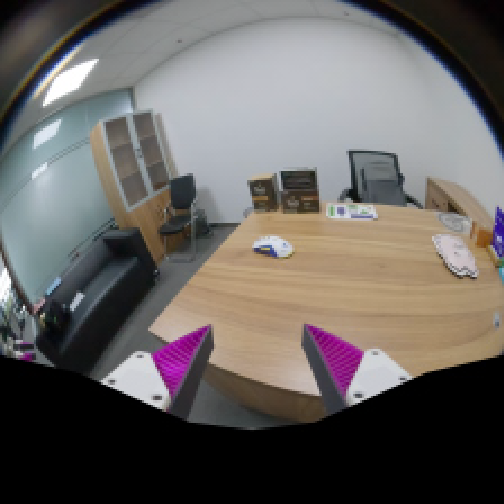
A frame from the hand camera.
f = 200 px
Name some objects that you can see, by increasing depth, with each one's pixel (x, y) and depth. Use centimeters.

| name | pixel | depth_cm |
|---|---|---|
| white and blue mouse | [271, 246] | 54.3 |
| black box | [293, 178] | 68.5 |
| brown cardboard box | [295, 201] | 71.9 |
| brown cardboard box | [264, 192] | 76.4 |
| black chair | [374, 176] | 107.9 |
| wooden cabinet | [129, 156] | 167.7 |
| black chair | [183, 190] | 211.0 |

